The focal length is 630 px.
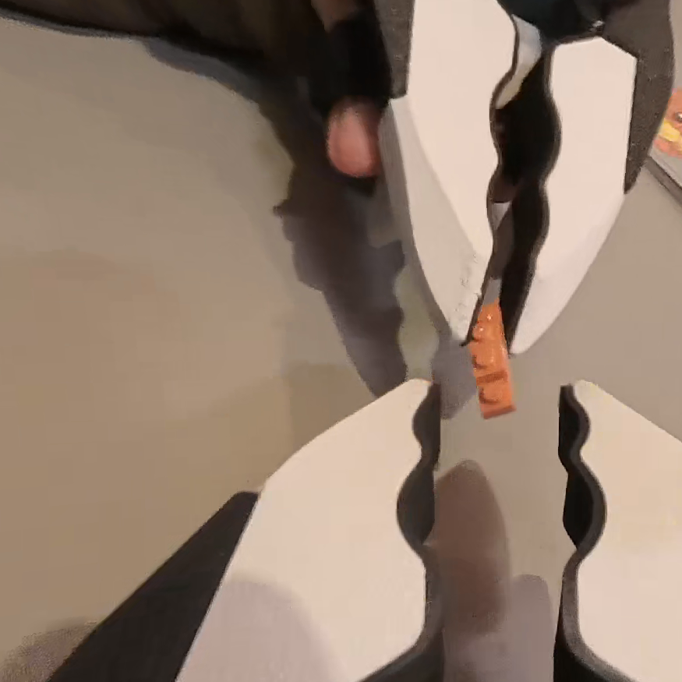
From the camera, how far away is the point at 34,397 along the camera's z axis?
0.620 ft

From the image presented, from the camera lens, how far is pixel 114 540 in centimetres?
16.5

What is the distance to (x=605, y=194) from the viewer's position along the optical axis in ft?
0.53

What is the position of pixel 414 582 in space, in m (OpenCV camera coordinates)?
(0.010, 0.031, 0.076)

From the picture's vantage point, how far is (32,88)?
0.27m

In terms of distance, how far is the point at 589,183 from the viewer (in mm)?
160

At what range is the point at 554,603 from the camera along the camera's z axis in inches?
6.37

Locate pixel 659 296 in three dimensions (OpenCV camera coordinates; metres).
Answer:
(0.140, -0.020, 0.255)

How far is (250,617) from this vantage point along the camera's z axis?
7.6cm

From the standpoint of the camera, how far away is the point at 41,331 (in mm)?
203

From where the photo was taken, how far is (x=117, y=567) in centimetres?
16.1

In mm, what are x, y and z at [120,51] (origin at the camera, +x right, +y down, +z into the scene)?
(-78, -109, 295)
